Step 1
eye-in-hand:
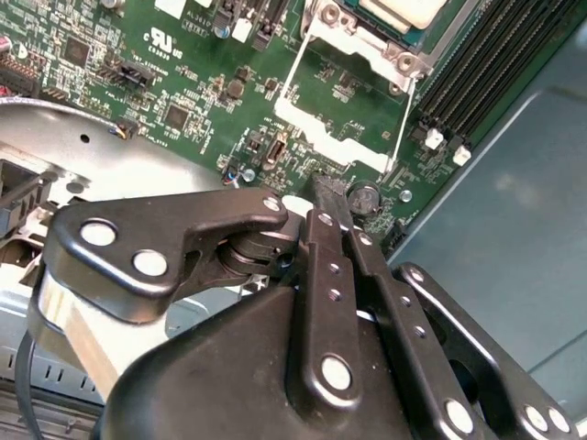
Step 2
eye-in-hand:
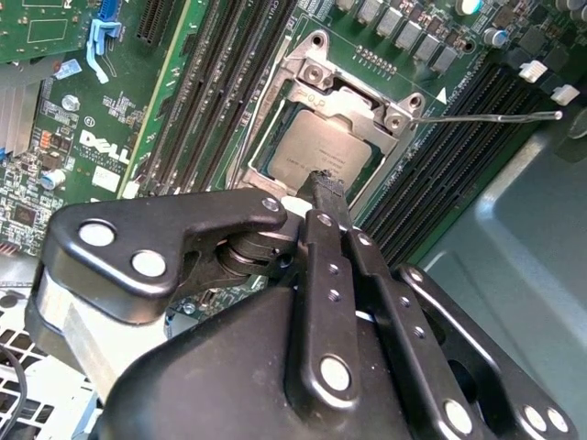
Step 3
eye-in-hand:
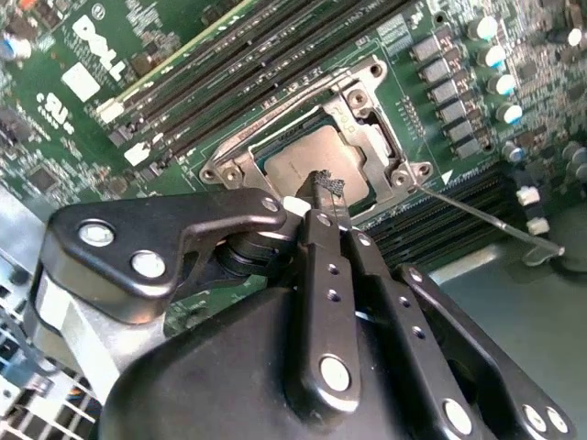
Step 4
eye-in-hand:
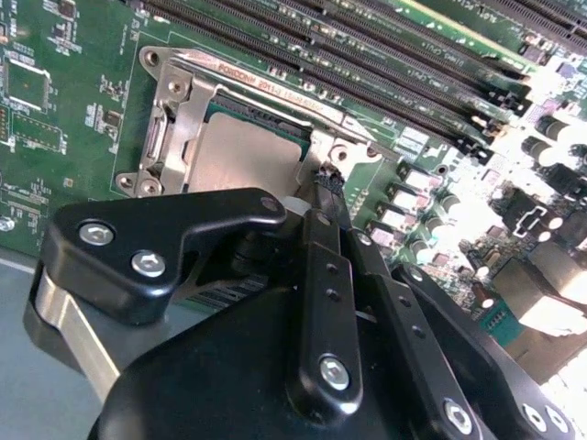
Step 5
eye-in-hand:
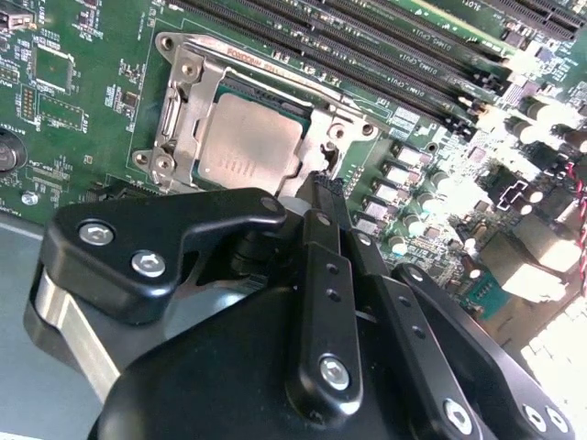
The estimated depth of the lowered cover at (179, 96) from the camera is 15.5 cm.
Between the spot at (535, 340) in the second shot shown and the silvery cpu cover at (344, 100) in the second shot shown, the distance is 12.8 cm.
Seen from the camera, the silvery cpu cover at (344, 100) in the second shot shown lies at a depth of 16.8 cm.
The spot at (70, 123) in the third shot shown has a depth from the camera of 17.1 cm.
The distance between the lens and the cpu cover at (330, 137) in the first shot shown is 21.3 cm.
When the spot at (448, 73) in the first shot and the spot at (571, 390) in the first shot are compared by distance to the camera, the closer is the spot at (571, 390) in the first shot.
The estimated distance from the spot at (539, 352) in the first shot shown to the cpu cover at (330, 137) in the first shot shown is 14.4 cm.
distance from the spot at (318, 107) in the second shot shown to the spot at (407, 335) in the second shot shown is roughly 11.8 cm
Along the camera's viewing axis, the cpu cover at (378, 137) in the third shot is 16.7 cm out.
